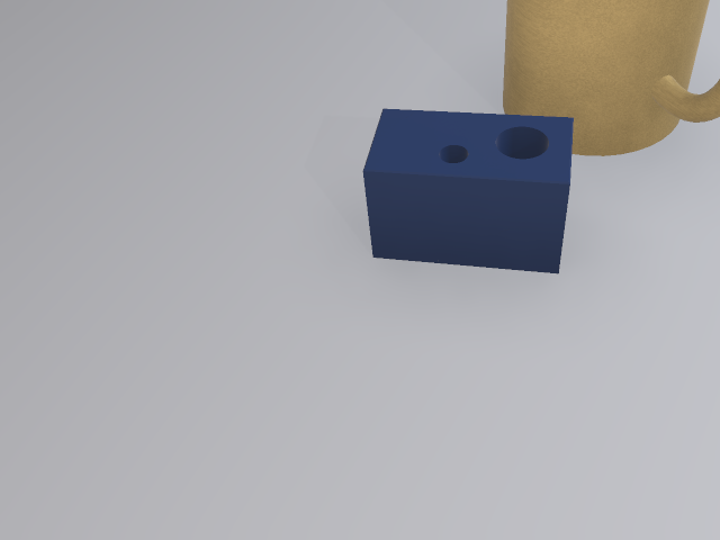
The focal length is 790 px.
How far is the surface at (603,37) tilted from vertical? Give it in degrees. 0
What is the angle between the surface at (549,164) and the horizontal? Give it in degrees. 0
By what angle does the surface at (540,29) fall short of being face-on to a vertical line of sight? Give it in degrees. 90
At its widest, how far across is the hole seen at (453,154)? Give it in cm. 1.0
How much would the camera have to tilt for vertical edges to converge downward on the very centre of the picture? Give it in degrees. 44
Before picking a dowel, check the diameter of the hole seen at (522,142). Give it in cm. 1.7
